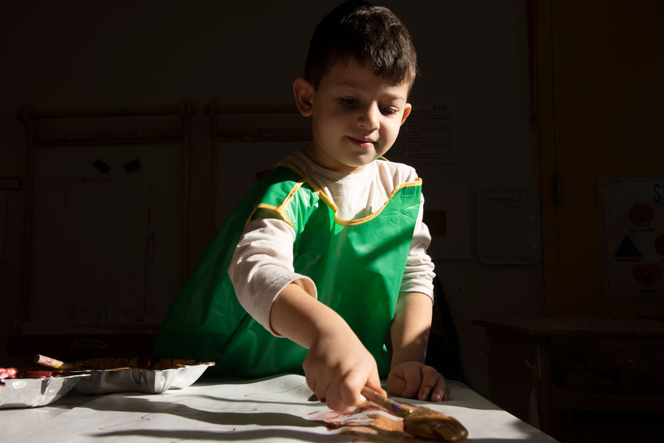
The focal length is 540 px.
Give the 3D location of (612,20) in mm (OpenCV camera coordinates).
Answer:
(1006, -720, 1933)

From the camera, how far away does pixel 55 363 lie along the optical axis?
25.9 inches

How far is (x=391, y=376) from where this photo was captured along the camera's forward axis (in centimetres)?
67

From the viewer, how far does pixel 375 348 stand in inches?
29.6

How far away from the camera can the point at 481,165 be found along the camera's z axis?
1944 millimetres

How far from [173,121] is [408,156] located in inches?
34.1

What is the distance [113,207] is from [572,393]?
1.57 meters

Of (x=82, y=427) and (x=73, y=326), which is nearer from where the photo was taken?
(x=82, y=427)

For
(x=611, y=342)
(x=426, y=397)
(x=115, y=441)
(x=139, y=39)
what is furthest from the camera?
(x=139, y=39)

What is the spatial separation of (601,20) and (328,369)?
1.98 m

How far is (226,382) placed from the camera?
71 centimetres

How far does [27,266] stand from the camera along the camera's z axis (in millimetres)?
1872

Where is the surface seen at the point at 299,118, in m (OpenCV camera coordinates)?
(-0.12, -0.37, 1.95)

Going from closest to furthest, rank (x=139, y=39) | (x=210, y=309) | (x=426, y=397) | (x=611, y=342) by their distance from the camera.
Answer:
1. (x=426, y=397)
2. (x=210, y=309)
3. (x=611, y=342)
4. (x=139, y=39)

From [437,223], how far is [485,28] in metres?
0.74

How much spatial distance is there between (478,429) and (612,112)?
1.80 metres

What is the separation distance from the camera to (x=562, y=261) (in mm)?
1893

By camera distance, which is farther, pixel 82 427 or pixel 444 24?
pixel 444 24

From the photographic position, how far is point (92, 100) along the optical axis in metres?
1.98

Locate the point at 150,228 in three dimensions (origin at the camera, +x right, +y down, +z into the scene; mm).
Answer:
(-647, 26, 1926)

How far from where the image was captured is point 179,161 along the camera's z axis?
1.94 m

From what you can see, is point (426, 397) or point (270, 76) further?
point (270, 76)

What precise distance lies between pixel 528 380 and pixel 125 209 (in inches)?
56.6
